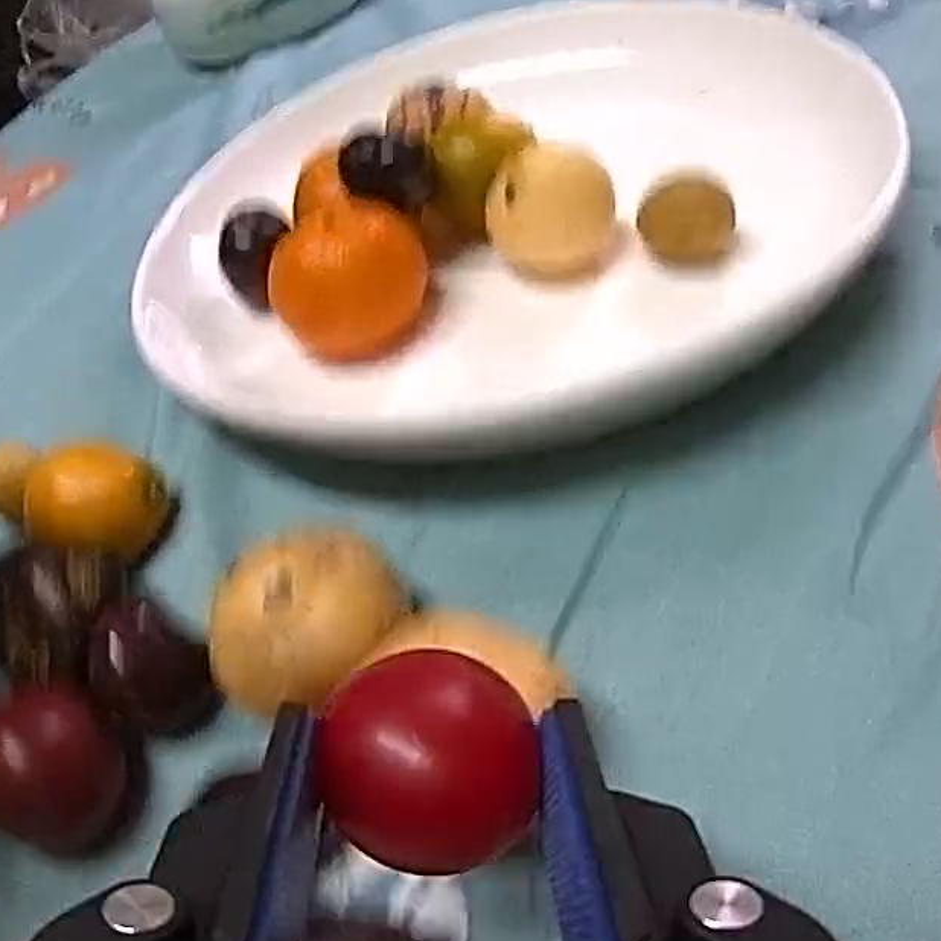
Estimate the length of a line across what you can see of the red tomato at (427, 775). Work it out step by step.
True size ≈ 2.8 cm
Opposite edges: (427, 649), (427, 873)
Size in pixels = 873 - 649 = 224 px
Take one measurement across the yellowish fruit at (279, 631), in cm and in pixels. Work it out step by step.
True size ≈ 4.5 cm
Opposite edges: (225, 691), (365, 538)
Size in pixels = √((365 - 225)² + (691 - 538)²) = 207 px
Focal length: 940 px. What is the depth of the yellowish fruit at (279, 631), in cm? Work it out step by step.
Depth = focal length × true size / size in pixels = 940 × 4.5 / 207 = 20.4 cm
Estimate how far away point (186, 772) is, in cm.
20.5
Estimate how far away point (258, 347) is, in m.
0.295
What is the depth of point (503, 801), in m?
0.105
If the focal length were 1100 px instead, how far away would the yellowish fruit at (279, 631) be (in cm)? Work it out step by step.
Depth = focal length × true size / size in pixels = 1100 × 4.5 / 207 = 23.9 cm
